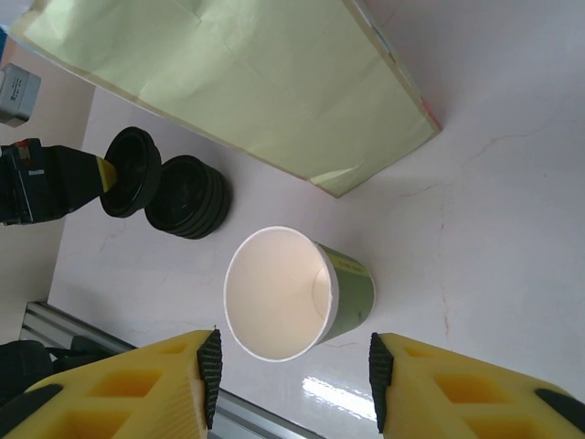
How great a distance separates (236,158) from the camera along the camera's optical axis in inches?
17.08

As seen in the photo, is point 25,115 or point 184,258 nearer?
point 25,115

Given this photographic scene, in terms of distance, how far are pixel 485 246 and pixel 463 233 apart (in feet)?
0.059

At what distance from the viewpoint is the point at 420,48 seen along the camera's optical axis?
12.76 inches

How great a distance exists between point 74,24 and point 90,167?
224mm

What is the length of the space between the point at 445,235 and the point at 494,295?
5.6 centimetres

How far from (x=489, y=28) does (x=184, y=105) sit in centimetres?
26.2

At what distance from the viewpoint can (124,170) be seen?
36.7 centimetres

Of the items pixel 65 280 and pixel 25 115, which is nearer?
pixel 25 115

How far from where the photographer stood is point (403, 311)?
0.960 ft

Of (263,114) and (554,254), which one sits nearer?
(263,114)

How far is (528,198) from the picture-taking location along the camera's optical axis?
25.6 centimetres

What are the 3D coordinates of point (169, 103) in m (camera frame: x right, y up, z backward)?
(-0.062, 0.059, -0.182)

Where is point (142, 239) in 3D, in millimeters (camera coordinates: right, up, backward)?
(-213, -28, -514)

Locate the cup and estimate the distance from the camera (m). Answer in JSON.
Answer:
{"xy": [283, 293], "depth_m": 0.304}

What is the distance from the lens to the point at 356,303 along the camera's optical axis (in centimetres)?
25.9

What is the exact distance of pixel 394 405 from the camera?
7.5 cm

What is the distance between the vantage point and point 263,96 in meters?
0.194
